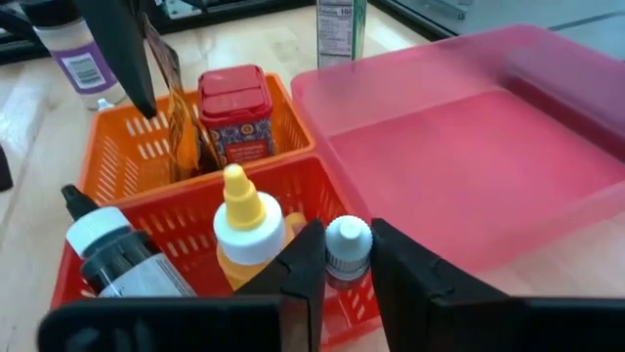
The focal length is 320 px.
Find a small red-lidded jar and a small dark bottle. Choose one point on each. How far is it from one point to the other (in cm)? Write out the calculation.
Small red-lidded jar: pixel (235, 107), depth: about 20.2 cm
Small dark bottle: pixel (129, 270), depth: about 15.8 cm
Difference across the image: about 10.1 cm
Depth difference = 20.2 - 15.8 = 4.4 cm
Straight-line distance = sqrt(difference across the image^2 + depth difference^2) = sqrt(10.1^2 + 4.4^2) = 11.0 cm
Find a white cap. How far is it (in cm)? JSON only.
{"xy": [104, 219], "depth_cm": 16.3}
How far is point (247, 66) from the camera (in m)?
0.235
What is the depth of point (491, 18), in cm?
250.5
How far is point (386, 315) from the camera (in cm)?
8.4
